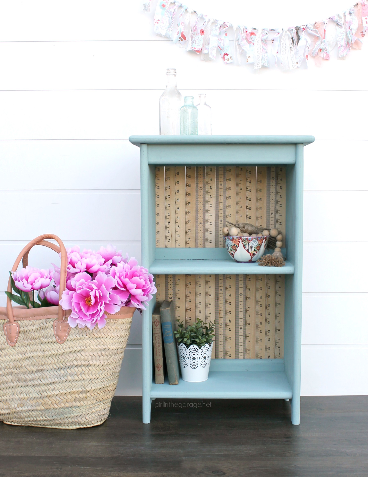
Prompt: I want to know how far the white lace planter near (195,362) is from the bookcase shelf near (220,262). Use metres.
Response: approx. 0.29 m

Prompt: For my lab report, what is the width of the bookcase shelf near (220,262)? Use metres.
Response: approx. 0.42 m

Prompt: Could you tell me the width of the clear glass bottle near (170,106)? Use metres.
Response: approx. 0.06 m

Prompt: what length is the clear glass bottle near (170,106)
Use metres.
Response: approx. 0.18 m

